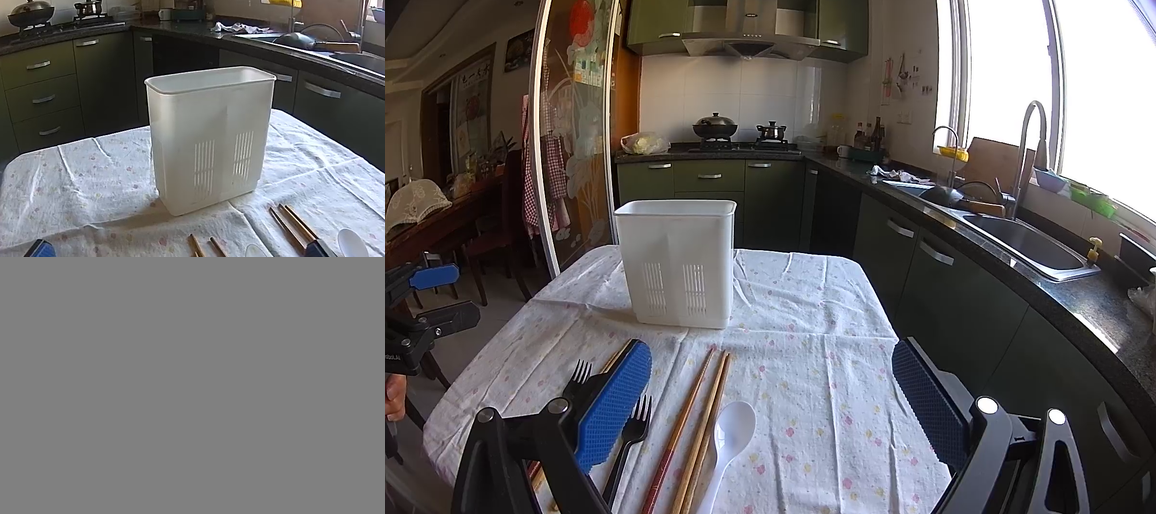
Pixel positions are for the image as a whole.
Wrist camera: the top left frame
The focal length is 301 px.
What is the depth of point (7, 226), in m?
0.343
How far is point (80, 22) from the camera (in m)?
1.827
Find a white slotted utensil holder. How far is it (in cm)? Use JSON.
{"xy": [210, 137], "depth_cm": 32.6}
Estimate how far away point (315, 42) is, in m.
1.001
